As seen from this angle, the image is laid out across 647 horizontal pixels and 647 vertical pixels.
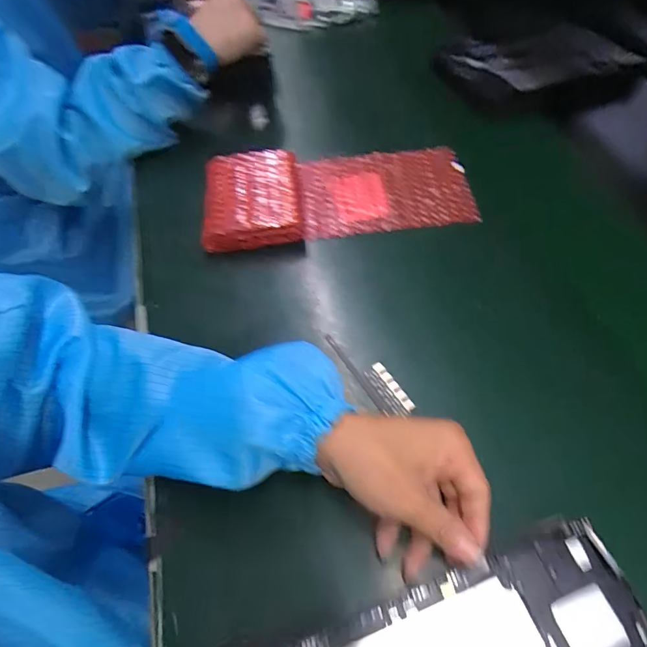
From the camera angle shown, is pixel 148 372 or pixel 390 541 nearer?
pixel 390 541

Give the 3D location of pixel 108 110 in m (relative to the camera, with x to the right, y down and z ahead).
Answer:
(-0.228, -0.221, 0.545)

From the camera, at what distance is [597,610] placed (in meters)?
0.212

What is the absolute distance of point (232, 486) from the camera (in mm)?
257

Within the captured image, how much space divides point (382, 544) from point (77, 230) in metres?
0.611

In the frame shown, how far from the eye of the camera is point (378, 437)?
24.1cm

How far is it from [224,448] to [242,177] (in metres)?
0.319

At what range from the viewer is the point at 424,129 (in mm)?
720

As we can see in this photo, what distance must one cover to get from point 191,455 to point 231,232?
0.807 feet

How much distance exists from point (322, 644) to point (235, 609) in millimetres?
94

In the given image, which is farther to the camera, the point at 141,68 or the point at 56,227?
the point at 56,227

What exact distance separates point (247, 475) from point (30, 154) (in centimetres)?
47.9

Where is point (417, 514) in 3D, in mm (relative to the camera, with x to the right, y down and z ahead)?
(55, 112, 233)

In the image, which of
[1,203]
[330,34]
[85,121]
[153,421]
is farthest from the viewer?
[330,34]

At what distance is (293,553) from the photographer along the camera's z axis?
0.304m

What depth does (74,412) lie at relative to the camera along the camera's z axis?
0.301 metres

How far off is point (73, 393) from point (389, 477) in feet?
0.700

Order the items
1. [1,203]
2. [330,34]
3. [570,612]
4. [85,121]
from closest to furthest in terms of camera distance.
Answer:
[570,612]
[85,121]
[1,203]
[330,34]

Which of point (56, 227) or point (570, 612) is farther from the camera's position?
point (56, 227)

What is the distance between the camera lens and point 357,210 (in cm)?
47.9

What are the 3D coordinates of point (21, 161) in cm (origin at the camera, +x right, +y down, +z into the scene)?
(-32.7, -16.7, 55.2)

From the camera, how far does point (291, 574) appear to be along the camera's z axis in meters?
0.299

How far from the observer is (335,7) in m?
0.788
